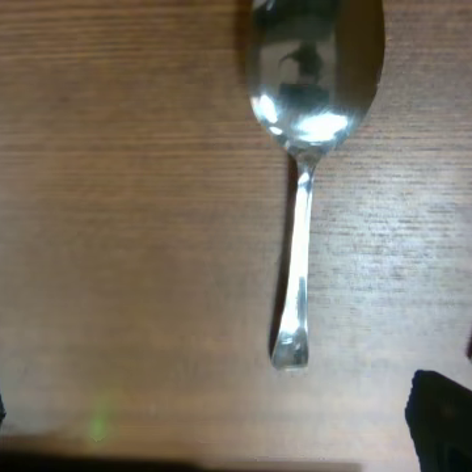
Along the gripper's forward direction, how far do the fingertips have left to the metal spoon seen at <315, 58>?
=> That'd be 6.3 centimeters.
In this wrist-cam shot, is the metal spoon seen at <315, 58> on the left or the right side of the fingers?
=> Going by the photo, right.
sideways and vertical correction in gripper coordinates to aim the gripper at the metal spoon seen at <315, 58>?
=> It's 3.4 centimeters to the right and 6.6 centimeters up in the gripper's frame.
